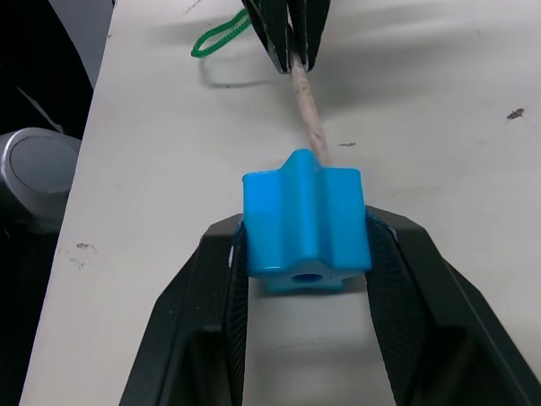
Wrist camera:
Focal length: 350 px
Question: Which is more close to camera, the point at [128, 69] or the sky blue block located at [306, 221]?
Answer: sky blue block located at [306, 221]

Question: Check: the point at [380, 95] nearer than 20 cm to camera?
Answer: yes

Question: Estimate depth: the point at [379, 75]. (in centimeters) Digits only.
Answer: 12.6

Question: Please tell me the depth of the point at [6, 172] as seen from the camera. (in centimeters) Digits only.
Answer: 24.3

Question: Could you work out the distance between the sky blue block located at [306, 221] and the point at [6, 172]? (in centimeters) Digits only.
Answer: 25.6

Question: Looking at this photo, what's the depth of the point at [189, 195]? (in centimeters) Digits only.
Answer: 11.0

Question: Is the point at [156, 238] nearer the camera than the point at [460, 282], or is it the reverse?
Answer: point at [460, 282]

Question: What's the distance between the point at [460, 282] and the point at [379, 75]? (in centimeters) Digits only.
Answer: 8.7

